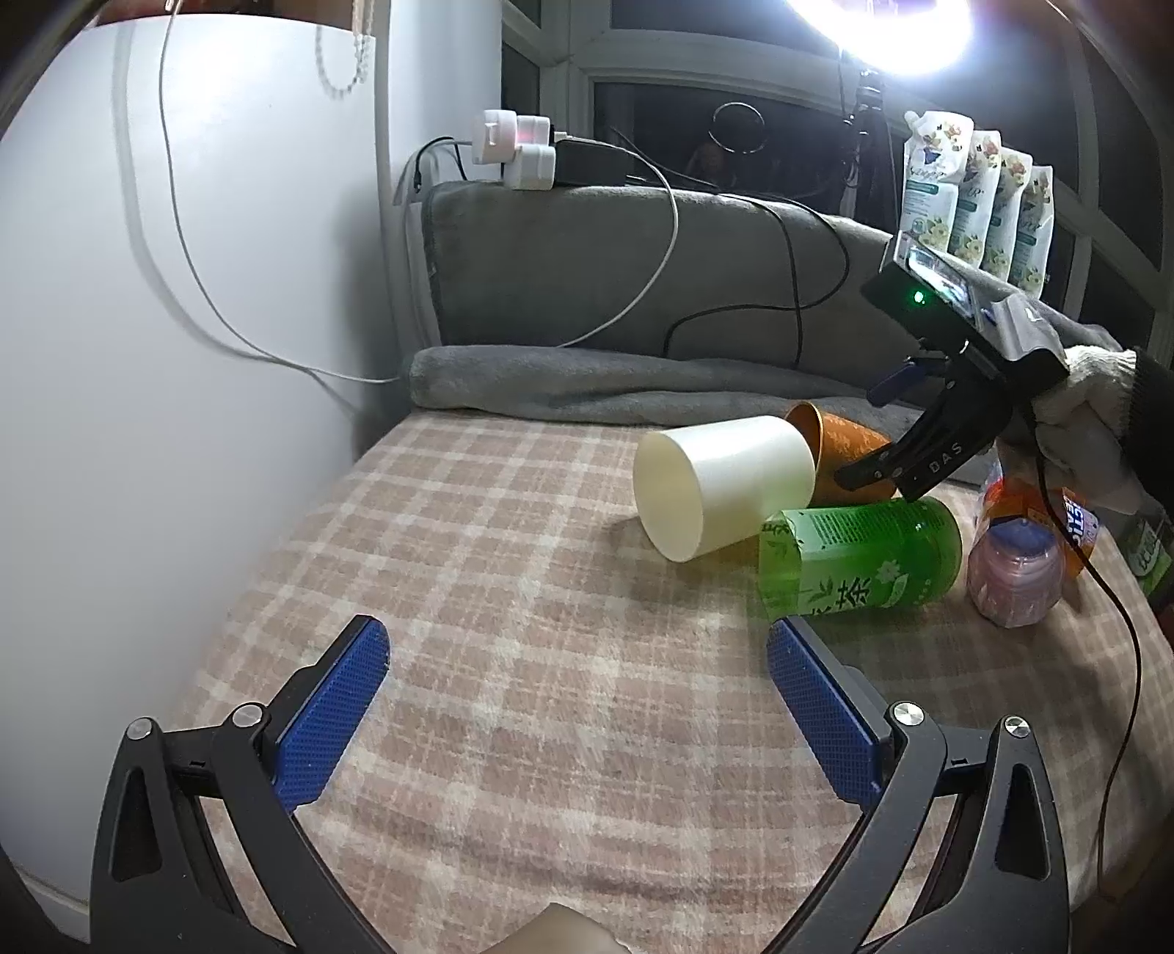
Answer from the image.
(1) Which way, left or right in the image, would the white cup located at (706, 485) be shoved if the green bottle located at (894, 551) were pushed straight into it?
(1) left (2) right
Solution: (1)
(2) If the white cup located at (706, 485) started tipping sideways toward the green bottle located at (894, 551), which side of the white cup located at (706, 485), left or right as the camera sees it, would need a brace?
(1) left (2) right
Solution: (2)
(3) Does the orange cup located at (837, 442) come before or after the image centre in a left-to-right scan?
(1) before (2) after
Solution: (2)
